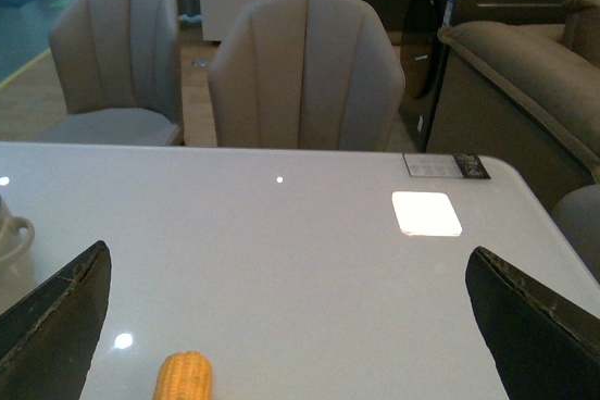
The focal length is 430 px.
<question>How far is it from the fingertips to the corn in inches?</question>
<answer>13.2 inches</answer>
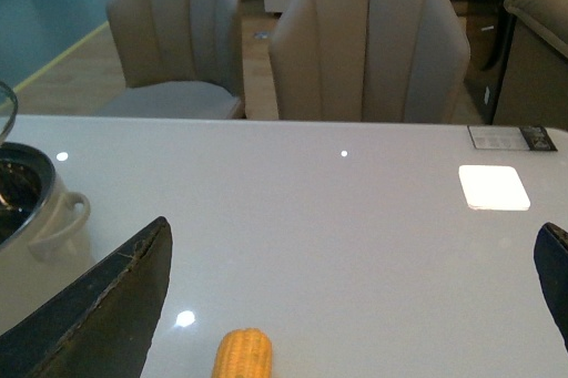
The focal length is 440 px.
<question>How far is it from the fingertips to the corn in inches?</question>
<answer>13.2 inches</answer>
